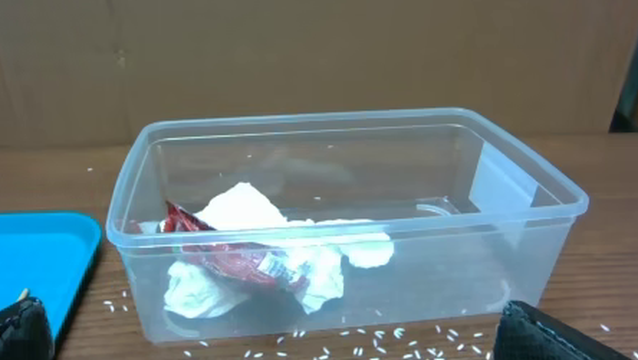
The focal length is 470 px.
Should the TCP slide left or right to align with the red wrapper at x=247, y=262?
left
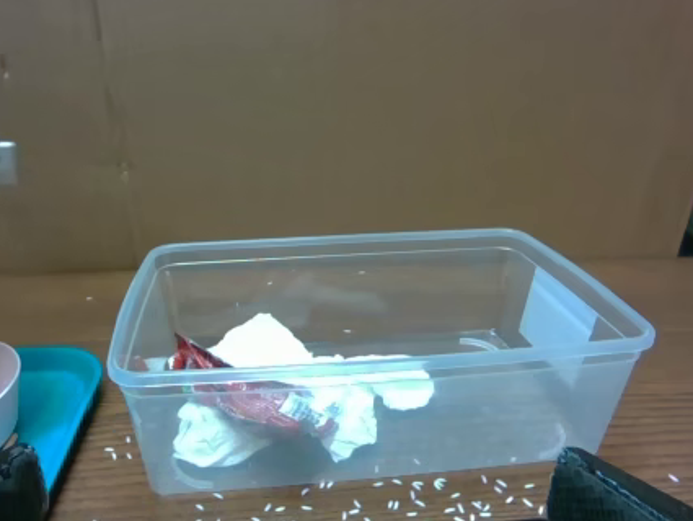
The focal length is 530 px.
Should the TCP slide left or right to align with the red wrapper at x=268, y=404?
left
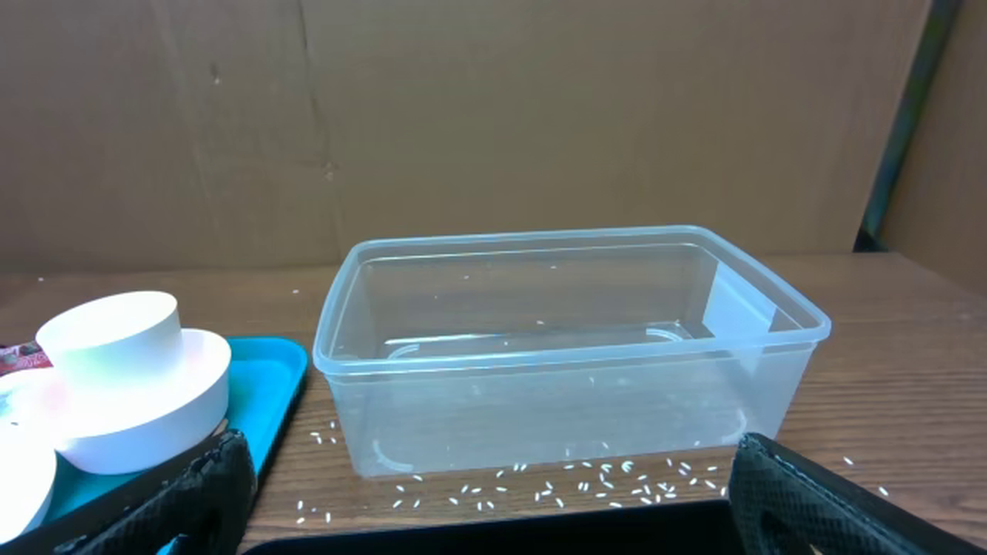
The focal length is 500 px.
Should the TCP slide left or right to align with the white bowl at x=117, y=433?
left
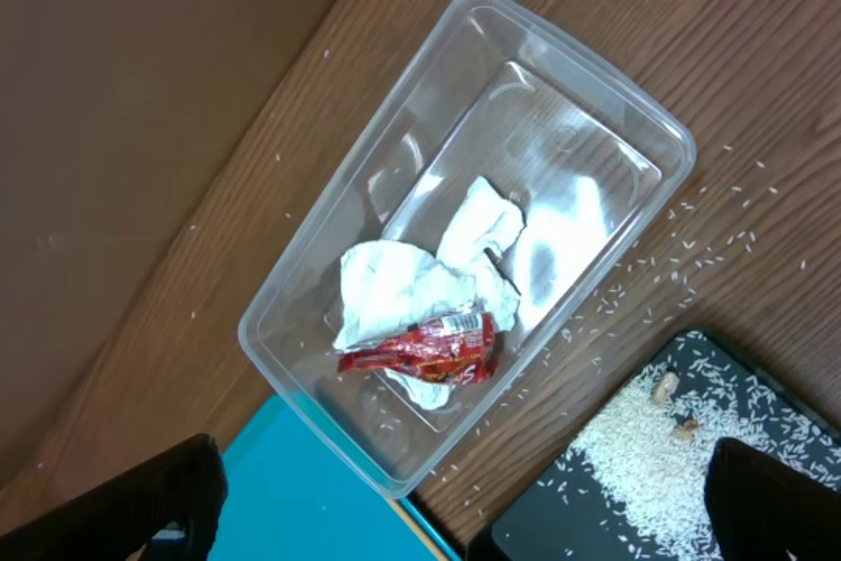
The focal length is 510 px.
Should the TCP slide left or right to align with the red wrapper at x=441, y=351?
left
